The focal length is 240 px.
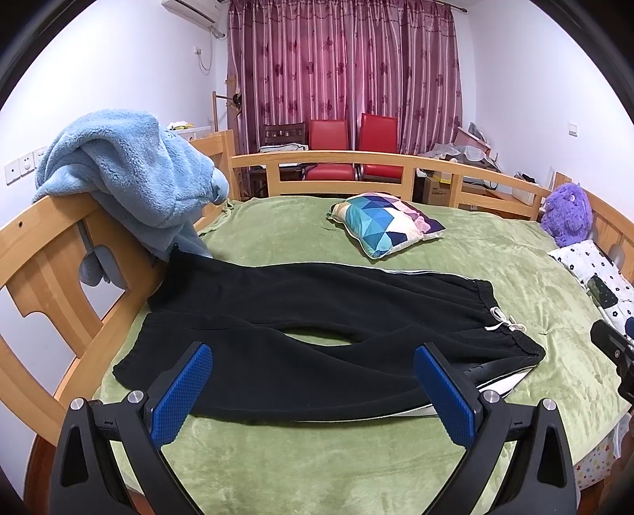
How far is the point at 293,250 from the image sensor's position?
2.620ft

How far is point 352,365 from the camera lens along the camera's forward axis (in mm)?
400

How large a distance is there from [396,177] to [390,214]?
126.9cm

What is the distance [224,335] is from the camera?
0.481 metres

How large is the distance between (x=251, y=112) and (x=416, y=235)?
7.161 feet

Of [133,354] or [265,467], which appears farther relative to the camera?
[133,354]

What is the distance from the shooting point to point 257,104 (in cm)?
195.5

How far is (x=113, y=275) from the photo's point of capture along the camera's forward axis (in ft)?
1.682

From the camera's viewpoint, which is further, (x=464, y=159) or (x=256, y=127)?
(x=256, y=127)

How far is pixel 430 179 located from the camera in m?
1.735

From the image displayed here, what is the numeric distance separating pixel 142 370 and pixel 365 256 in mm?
691

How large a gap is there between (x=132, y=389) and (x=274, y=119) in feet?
8.029

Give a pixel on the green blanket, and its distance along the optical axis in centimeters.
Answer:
(357, 456), 29.3 centimeters

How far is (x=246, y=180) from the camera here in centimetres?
194.5

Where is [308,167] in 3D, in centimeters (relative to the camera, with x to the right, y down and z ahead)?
(-3.2, -87.3, 182.9)

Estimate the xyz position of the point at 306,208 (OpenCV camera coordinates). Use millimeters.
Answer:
(-28, -302, 1060)

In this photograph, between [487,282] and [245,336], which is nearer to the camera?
[245,336]

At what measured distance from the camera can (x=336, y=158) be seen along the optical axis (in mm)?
1040
